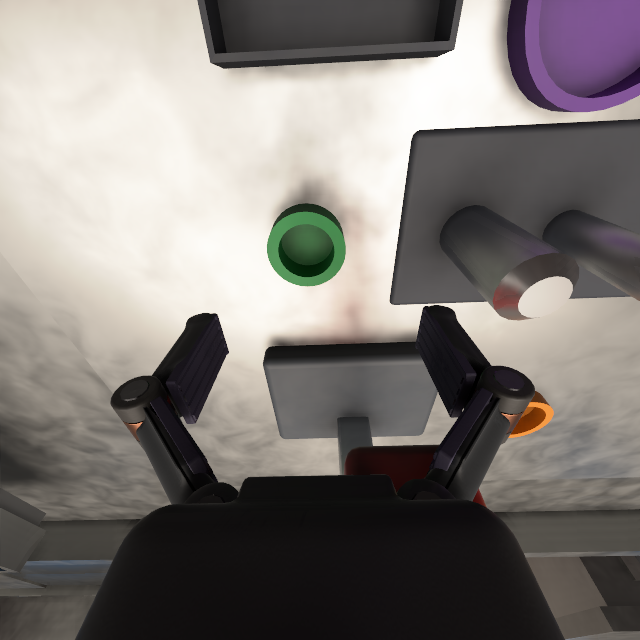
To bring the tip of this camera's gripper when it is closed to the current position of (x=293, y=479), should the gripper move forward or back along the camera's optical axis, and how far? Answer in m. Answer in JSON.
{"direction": "back", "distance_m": 0.078}

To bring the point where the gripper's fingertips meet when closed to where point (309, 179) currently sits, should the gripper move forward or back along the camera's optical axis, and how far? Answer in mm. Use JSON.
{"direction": "forward", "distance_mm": 48}

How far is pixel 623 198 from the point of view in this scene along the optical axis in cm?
18.9

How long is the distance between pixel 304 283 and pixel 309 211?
53 mm

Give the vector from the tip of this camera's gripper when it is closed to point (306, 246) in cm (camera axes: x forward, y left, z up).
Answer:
(7.7, 1.1, 6.2)

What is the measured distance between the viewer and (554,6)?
13.7 cm

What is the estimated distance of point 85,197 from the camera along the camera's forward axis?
19.1 cm

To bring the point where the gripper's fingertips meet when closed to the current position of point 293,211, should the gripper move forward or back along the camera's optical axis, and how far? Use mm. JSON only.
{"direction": "forward", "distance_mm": 46}

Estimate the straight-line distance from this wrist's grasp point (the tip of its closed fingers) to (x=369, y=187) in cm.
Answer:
11.3

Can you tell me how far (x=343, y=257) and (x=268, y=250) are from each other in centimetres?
5.4

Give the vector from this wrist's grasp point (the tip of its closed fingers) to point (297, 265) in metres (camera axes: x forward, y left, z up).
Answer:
(0.082, 0.018, 0.048)

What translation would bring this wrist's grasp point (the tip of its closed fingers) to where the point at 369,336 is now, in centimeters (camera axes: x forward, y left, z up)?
(13.4, -4.9, -1.2)

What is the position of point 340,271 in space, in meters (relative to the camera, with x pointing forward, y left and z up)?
(0.227, -0.017, 0.040)

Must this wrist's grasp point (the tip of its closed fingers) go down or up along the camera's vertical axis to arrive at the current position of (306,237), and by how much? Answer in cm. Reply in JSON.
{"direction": "up", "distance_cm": 6.7}

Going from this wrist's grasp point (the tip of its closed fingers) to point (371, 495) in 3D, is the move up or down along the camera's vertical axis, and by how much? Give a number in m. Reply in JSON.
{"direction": "down", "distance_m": 0.030}

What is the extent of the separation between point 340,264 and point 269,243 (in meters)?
0.053

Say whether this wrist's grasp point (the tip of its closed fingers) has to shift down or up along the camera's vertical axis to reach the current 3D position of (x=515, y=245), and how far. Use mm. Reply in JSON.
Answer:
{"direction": "up", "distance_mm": 43}

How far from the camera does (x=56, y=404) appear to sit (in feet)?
1.342

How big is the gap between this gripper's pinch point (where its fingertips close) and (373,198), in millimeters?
112

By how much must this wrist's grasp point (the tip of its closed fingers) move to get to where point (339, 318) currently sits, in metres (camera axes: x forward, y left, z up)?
(0.120, -0.018, 0.006)
